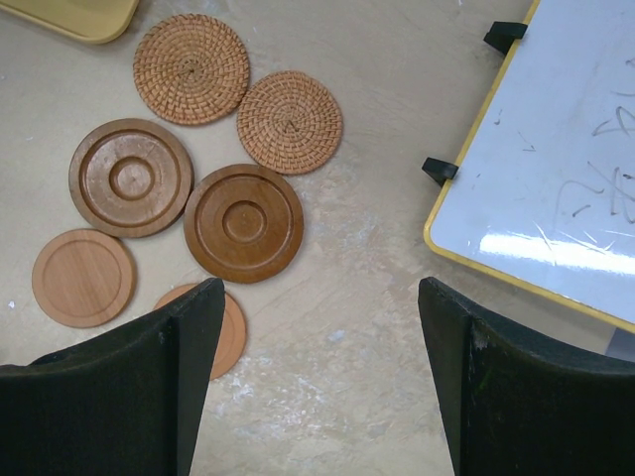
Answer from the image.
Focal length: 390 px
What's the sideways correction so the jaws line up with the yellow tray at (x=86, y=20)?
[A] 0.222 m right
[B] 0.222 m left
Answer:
B
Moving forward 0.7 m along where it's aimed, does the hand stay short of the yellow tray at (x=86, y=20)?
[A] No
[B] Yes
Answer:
A
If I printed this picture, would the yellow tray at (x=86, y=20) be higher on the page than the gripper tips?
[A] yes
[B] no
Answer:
A
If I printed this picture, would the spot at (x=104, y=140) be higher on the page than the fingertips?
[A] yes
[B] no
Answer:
A
